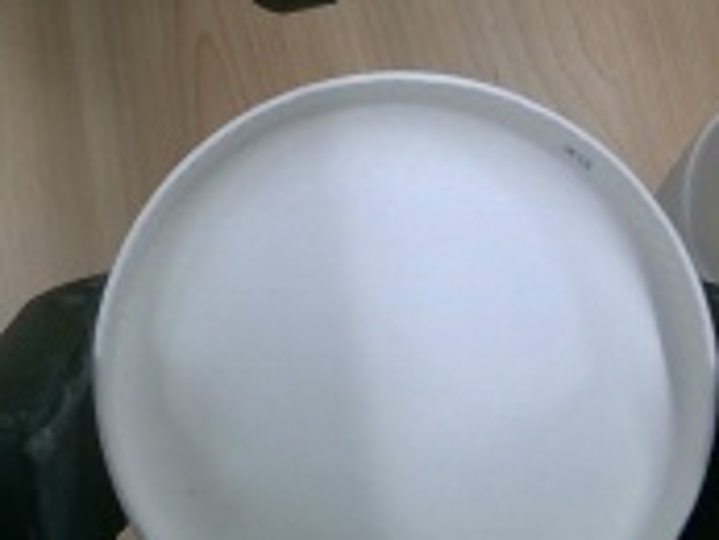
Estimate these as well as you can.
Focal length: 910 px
- How far does point (608, 180) sit from point (209, 517) (m)? No need to be exact.
- About 0.05 meters.
- From this vantage point, how far off is point (31, 143) (m)? No need to be exact.
- I'd say 0.31 meters.
- What's the as-the-crow-flies distance from point (164, 342) to point (363, 272) (m)? No need to be exact.
- Roughly 0.02 meters in a straight line.
- Looking at this photo, what's the depth of point (363, 272) (m)? No need to be exact.
- Depth: 0.08 meters.
